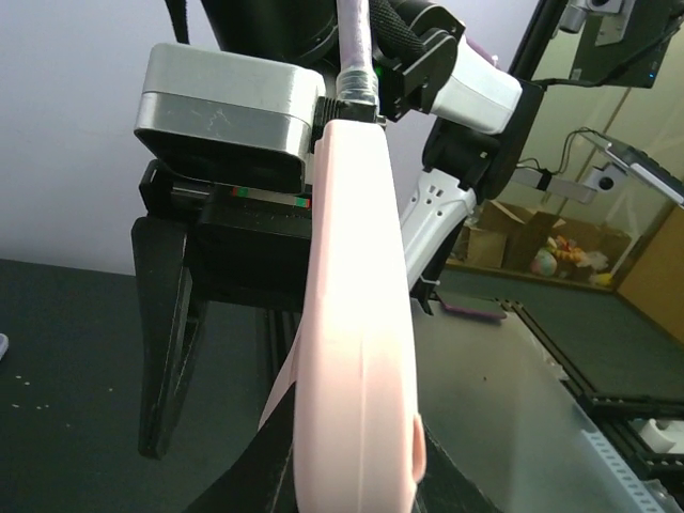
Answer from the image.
In camera coordinates, the surface at (x=133, y=476) has a depth of four hundred six millimetres.
The z-distance from the camera to the surface at (x=432, y=450) is sixty-three millimetres.
The camera depth at the surface at (x=50, y=100) is five hundred seventy-nine millimetres.
From the lens, the surface at (x=586, y=266) is about three thousand four hundred sixty-nine millimetres away.
Along the camera's viewing axis, the surface at (x=290, y=25) is one hundred seventy-three millimetres out.
The camera sees the surface at (x=263, y=369) at a depth of five hundred eighty millimetres.
The range from the camera to the surface at (x=338, y=490) is fifty-four millimetres.
A string stretched from the surface at (x=338, y=490) to the surface at (x=50, y=100) would measure seven hundred eleven millimetres.
